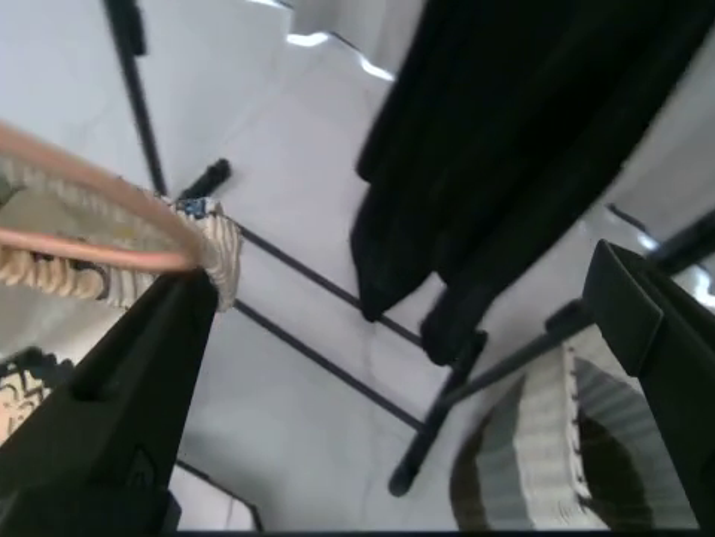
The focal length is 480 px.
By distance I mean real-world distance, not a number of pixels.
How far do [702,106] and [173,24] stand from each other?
1.350 m

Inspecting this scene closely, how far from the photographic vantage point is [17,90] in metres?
1.137

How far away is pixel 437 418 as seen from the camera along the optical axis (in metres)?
1.007

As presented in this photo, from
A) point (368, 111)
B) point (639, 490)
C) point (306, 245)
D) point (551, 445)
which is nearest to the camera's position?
point (551, 445)

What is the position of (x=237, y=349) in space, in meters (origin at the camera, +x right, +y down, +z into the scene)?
(-0.249, 0.169, 1.007)

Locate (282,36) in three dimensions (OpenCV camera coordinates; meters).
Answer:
(-0.221, -0.680, 1.413)

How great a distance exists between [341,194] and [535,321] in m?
0.581

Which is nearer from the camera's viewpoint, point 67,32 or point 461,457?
point 461,457

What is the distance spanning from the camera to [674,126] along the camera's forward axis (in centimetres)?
108.6

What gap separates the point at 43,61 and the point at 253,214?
2.115 feet

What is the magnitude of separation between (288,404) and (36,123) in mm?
864

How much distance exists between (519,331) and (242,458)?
2.254 feet

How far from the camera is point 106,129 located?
1152 millimetres

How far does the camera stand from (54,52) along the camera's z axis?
120.7 cm

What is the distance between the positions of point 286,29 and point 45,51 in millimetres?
619

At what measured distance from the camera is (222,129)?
48.79 inches

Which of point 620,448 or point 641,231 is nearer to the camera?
point 620,448

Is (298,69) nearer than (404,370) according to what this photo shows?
No

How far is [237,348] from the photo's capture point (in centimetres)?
100.8

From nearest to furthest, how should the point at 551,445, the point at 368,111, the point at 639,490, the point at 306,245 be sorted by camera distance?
the point at 551,445 < the point at 639,490 < the point at 306,245 < the point at 368,111

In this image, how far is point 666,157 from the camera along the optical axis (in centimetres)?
115.8

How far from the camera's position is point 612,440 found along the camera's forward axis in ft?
3.005

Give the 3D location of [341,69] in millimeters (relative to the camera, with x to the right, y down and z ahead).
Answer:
(-46, -586, 1418)
